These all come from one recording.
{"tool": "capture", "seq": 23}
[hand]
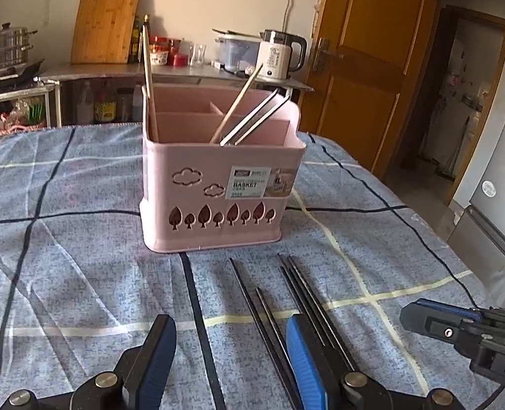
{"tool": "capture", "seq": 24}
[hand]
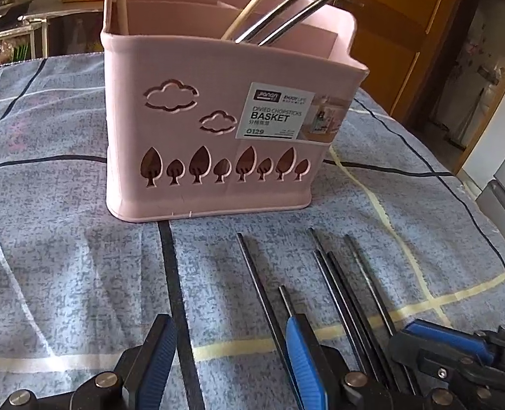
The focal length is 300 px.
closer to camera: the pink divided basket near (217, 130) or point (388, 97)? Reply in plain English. Should be the pink divided basket near (217, 130).
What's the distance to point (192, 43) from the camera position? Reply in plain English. Estimated at 117 mm.
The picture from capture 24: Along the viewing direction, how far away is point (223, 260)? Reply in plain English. Looks like 166 mm.
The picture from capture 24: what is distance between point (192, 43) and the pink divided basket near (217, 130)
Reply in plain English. Best guess: 53 mm.
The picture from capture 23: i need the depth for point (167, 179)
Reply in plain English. That's 245 mm.
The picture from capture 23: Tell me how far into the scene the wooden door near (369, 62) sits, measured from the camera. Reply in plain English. Looks like 1448 mm.
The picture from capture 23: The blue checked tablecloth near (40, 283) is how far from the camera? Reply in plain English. Close to 208 mm.
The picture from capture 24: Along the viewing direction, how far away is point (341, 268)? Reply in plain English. 183 mm.
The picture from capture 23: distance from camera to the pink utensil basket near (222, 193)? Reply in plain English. 275 mm.
